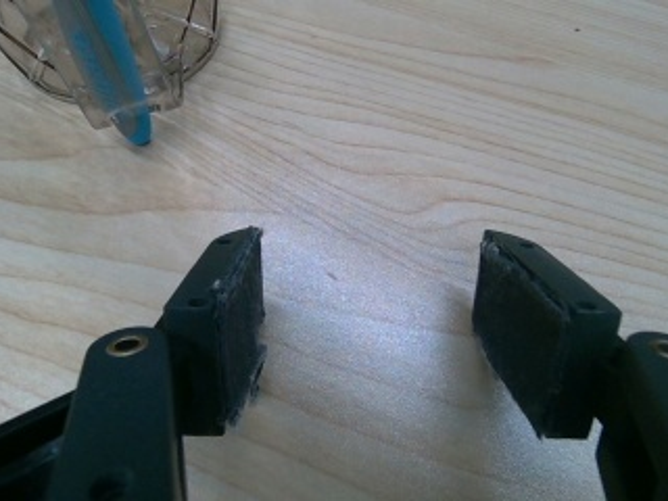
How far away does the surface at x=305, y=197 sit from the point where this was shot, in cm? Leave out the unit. 12.5
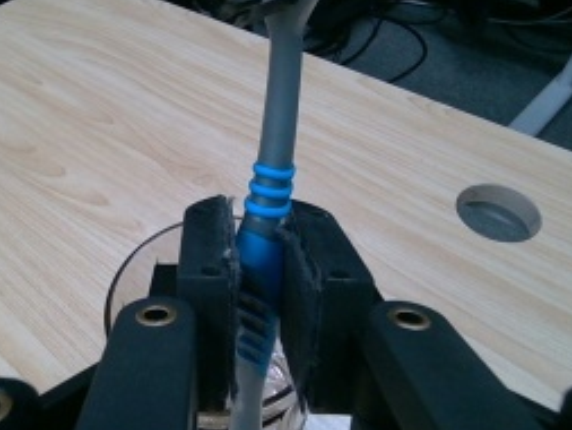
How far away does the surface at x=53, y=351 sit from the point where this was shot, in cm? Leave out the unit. 25.4
